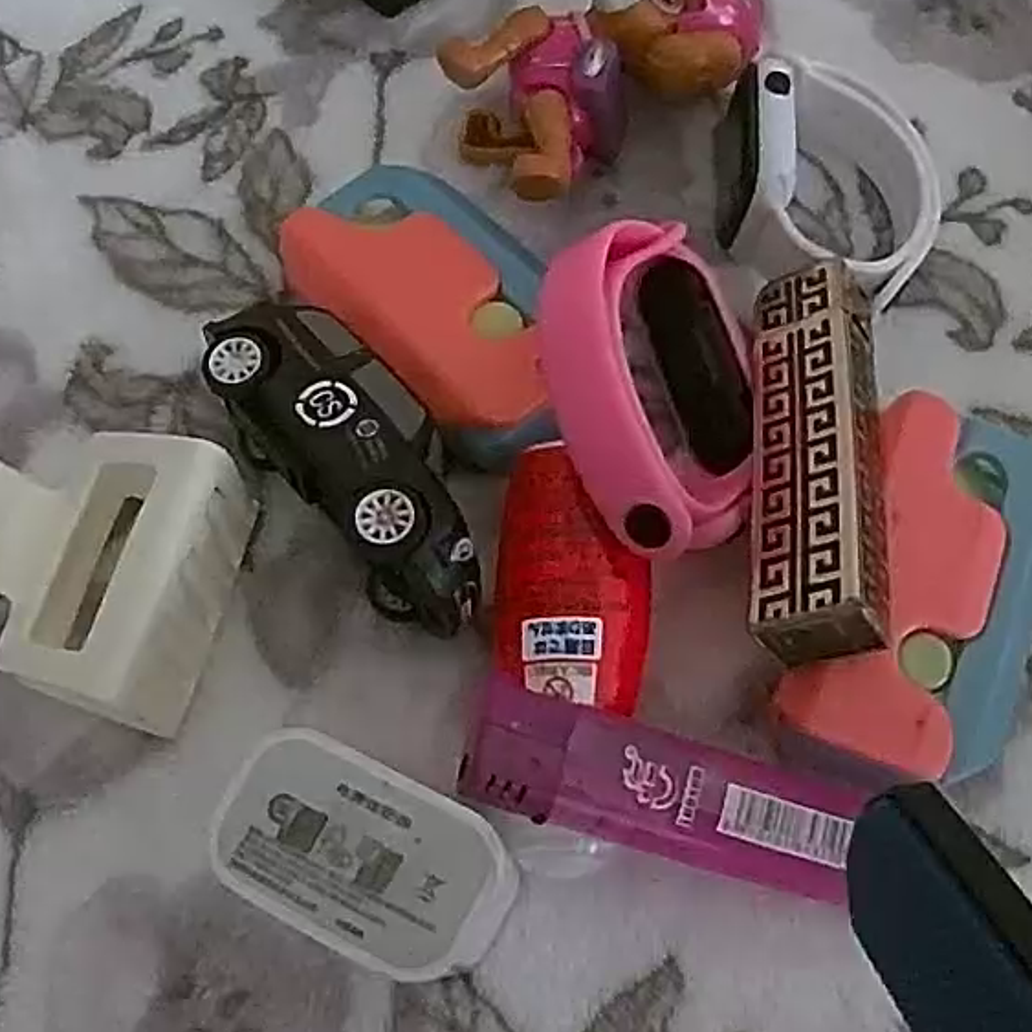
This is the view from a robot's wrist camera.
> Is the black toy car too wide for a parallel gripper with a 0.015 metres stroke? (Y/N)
Y
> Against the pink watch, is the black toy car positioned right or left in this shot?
Left
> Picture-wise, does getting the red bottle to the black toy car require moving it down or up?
Up
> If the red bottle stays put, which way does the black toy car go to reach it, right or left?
Right
